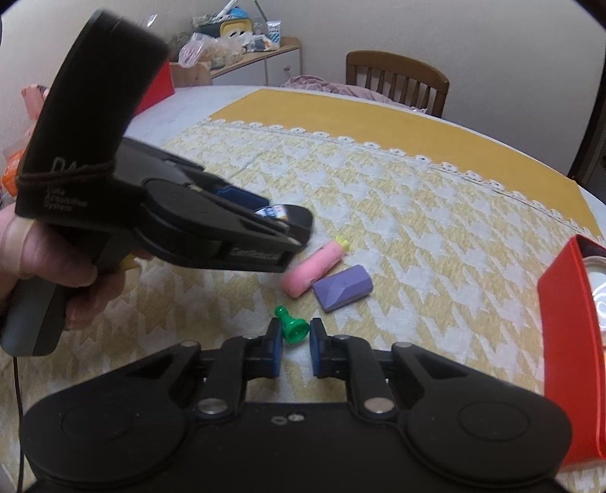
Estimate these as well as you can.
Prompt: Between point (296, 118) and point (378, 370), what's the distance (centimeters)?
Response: 41 centimeters

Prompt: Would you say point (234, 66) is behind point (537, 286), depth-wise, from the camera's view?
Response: yes

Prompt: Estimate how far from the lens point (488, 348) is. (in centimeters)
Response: 16 centimeters

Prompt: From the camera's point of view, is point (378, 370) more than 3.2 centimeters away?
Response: yes

